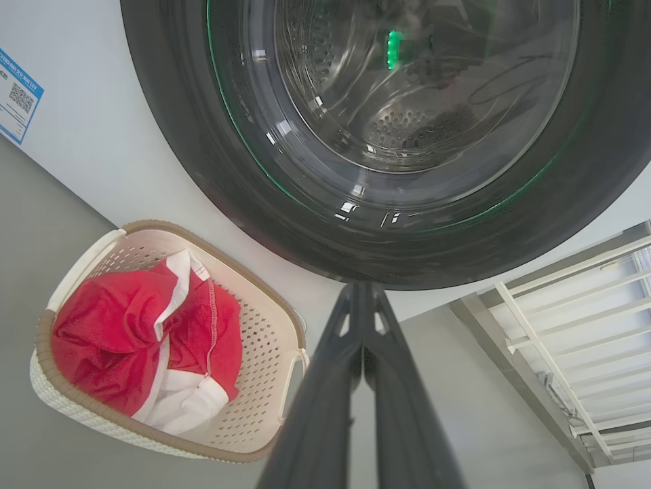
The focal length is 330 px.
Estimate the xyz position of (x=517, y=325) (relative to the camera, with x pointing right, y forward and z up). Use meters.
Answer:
(1.109, 1.757, -0.468)

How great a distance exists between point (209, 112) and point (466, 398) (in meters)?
1.363

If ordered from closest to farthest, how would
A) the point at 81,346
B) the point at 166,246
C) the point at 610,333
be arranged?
1. the point at 81,346
2. the point at 166,246
3. the point at 610,333

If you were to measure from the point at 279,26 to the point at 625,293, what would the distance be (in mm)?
1892

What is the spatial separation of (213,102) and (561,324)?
1.946m

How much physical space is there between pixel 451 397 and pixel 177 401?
3.462ft

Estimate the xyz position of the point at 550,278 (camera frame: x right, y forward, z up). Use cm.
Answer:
(114.7, 154.4, -17.4)

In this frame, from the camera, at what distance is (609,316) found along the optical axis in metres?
1.466

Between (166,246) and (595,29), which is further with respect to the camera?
(166,246)

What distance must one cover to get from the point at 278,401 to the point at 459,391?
3.413 feet

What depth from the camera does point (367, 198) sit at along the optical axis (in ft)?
1.397

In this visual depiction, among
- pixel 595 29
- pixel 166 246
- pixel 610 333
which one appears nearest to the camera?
pixel 595 29

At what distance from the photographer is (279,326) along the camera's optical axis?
55.4 cm

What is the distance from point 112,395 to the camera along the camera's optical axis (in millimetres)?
383

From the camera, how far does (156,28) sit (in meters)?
0.319

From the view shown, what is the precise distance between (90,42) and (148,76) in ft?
0.319

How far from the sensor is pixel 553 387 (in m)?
1.807

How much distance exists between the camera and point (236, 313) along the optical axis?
500 mm

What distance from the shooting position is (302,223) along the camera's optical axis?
1.321ft

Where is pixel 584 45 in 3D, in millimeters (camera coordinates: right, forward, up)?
(222, 261, 173)

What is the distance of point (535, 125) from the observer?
1.036 feet

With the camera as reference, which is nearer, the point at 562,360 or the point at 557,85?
the point at 557,85

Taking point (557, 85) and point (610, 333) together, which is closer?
point (557, 85)
